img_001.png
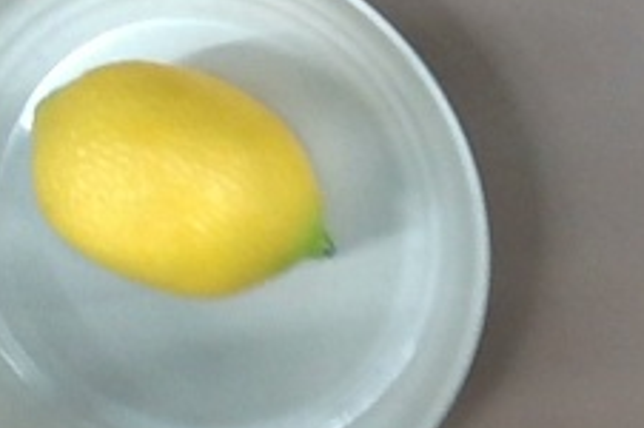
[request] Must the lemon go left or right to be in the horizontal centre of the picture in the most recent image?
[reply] right
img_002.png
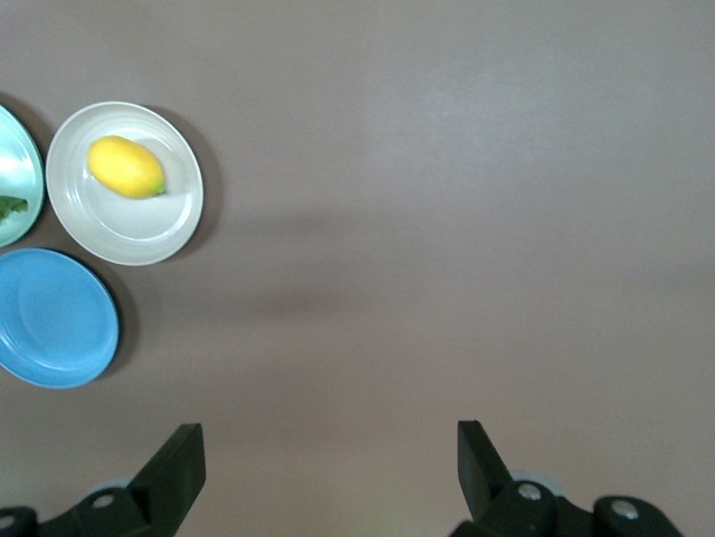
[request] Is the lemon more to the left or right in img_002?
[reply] left
